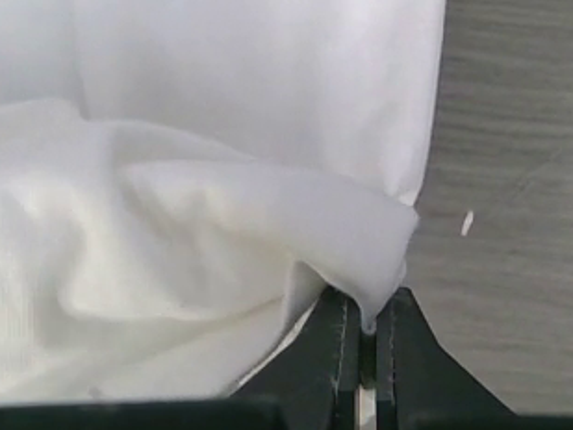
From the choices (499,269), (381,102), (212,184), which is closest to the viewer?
(212,184)

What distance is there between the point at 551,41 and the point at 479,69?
0.025 metres

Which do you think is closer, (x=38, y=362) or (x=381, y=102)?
(x=38, y=362)

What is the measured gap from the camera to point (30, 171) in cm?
16.2

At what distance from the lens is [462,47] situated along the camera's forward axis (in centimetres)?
23.3

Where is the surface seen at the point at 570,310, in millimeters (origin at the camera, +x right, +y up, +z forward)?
(100, -34, 245)

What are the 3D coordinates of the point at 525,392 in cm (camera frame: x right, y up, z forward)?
(8.7, -6.4, 25.4)

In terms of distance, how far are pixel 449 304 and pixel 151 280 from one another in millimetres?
129

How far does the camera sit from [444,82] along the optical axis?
23.7cm

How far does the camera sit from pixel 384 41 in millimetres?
223

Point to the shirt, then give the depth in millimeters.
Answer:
(162,52), 240 millimeters

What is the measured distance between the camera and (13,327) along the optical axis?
0.541ft

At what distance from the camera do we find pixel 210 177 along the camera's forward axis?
0.496 ft

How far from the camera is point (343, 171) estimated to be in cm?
23.2

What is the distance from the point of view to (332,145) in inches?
9.13

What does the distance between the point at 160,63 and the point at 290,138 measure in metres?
0.048

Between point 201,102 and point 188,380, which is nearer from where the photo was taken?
point 188,380

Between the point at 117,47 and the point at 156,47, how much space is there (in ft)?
0.042
